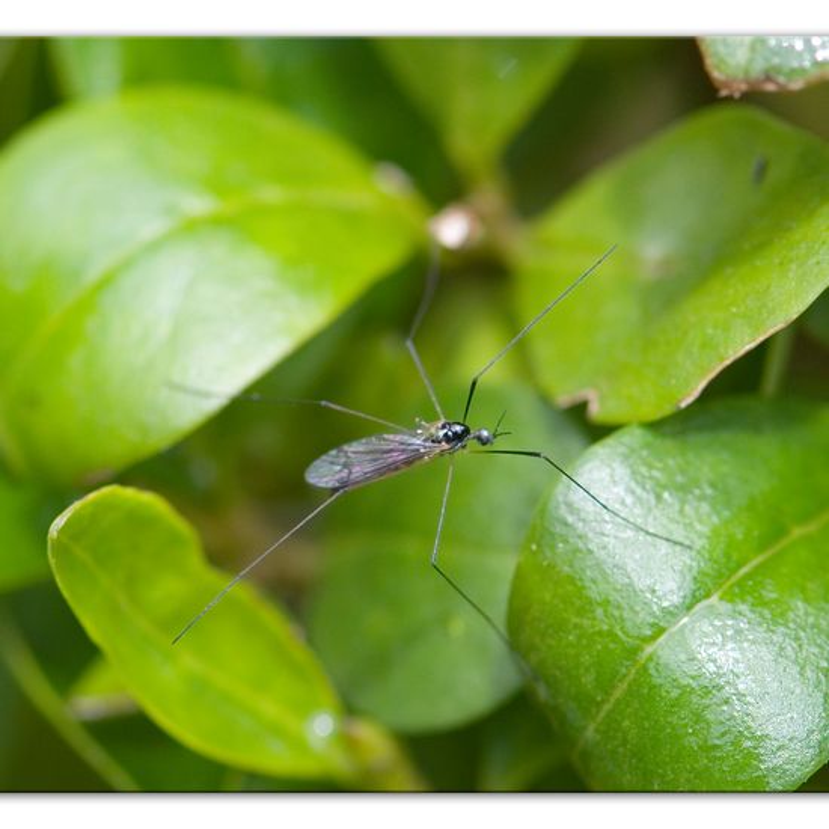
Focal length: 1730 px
What is the Euclidean distance between the crane fly seen at x=413, y=449 and the small leaf seen at x=409, y=600, in centimetres? Answer in JSON.
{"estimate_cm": 0.7}

Length of the straight line joining the spot at x=223, y=377 and the spot at x=119, y=287, in centimetres? Answer in JSON.
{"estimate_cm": 0.7}

Let me check the distance from the spot at x=345, y=92 to the spot at x=130, y=428. Give it in centimetres. Answer in JSON.
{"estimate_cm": 2.6}

At what distance from the camera does the crane fly seen at x=413, y=449 appear, in centimetres? Answer in JSON.
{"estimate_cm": 8.4}

Check whether the distance from the camera to the spot at x=130, y=428 is below 4 cm. Answer in JSON.
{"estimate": false}

Please report the distance between the lens and the small leaf seen at x=409, y=600. Give it in centimetres. Answer in JSON.
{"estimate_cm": 8.2}

